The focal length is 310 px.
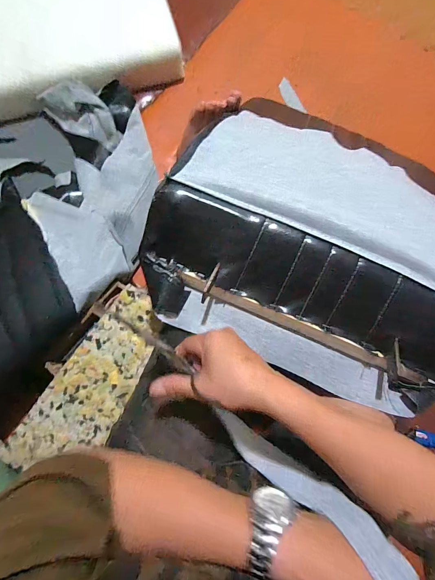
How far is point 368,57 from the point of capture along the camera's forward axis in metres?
0.813

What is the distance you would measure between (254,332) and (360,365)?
16.6 centimetres

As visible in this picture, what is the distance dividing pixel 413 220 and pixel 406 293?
12.0 cm

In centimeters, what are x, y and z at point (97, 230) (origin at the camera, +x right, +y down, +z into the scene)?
(-24.6, -12.5, 66.2)

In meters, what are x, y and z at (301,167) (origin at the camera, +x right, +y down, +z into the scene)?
(0.133, -0.191, 0.460)

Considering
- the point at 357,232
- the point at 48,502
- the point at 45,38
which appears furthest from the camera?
the point at 45,38

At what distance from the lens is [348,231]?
40.2 centimetres

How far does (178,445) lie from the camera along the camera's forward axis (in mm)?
402

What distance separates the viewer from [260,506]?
29.2cm

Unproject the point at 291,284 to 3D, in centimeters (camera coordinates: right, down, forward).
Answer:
(10.6, -0.9, 42.4)

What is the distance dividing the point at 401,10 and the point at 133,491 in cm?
127.9

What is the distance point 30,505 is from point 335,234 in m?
0.420

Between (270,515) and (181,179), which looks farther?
(181,179)

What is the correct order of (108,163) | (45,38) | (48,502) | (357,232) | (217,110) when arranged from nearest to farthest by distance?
(48,502) → (357,232) → (217,110) → (108,163) → (45,38)

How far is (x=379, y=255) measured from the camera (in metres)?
0.402

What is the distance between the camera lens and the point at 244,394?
319 mm

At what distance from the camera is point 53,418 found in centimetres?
57.7

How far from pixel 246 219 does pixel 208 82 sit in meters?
0.570

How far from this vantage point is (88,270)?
631mm

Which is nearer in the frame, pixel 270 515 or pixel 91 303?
pixel 270 515

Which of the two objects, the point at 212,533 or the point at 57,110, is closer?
the point at 212,533

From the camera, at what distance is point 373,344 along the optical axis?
1.390 feet

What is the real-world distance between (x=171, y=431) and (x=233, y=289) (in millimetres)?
202
